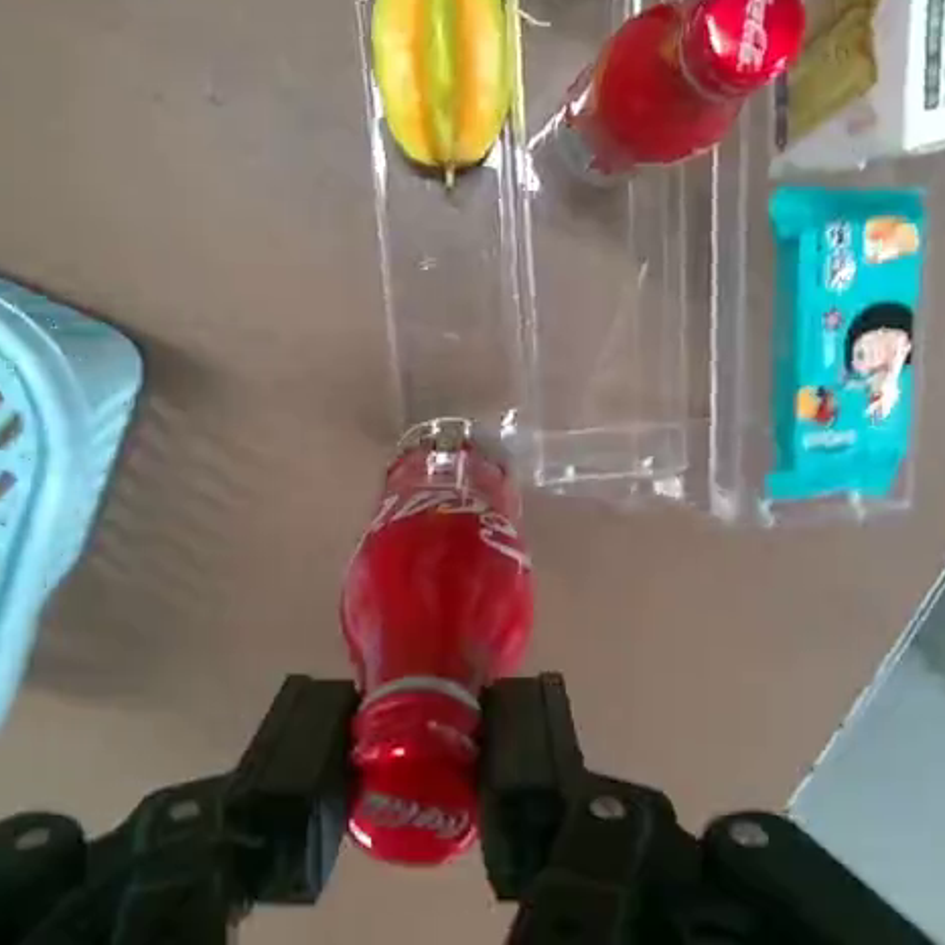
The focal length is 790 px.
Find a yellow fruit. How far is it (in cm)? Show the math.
Pixel: (443, 41)
Endpoints: (376, 79), (510, 79)
Size in pixels = 510 - 376 = 134 px
Real size ≈ 6.7 cm
Depth = focal length × real size / size in pixels = 790 × 6.7 / 134 = 39.5 cm
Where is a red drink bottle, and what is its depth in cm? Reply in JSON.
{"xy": [660, 98], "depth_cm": 24.6}
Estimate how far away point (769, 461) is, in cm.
32.1
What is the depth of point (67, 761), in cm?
54.1
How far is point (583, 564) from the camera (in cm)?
51.7
